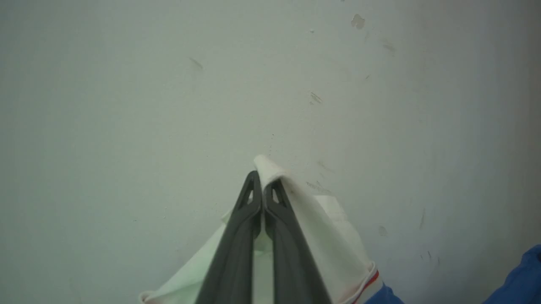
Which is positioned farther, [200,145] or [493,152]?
[493,152]

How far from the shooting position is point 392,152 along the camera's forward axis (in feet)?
0.755

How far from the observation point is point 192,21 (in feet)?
0.681

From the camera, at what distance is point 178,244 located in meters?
0.199

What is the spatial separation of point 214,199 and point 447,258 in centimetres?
28.8

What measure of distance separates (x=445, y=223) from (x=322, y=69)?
234mm

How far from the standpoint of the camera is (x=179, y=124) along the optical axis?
203mm

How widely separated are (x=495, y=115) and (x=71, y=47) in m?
0.498

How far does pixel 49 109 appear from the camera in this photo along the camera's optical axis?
187 millimetres

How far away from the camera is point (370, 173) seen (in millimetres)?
226

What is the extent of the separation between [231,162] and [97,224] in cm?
13.6

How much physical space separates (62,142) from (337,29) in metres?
0.307

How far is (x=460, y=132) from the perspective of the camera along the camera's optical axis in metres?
0.244

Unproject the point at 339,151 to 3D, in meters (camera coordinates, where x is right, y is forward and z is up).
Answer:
(0.076, 0.222, -0.005)

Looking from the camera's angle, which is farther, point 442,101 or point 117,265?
point 442,101

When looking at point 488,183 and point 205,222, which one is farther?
point 488,183

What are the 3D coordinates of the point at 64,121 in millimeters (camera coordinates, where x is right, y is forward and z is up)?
(-191, 188, 23)

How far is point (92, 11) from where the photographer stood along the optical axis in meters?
0.189

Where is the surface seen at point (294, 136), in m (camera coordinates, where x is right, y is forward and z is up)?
(0.028, 0.216, 0.010)

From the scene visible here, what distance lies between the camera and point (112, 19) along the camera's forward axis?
0.193 m

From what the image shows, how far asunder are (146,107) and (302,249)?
201mm
